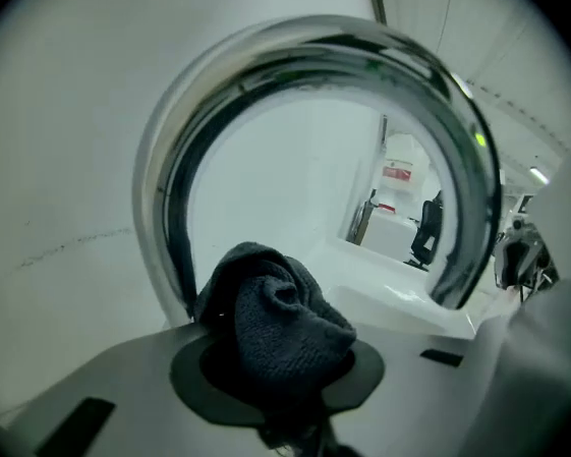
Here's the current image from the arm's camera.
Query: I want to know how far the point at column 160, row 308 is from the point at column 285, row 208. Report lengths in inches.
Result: 9.1
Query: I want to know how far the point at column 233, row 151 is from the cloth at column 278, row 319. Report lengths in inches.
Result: 5.9
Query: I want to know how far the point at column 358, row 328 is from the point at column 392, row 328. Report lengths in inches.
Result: 3.3
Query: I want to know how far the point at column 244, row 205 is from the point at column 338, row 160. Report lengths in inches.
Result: 15.2
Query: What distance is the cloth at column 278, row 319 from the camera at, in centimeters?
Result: 7.5
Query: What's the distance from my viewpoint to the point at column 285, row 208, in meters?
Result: 0.271
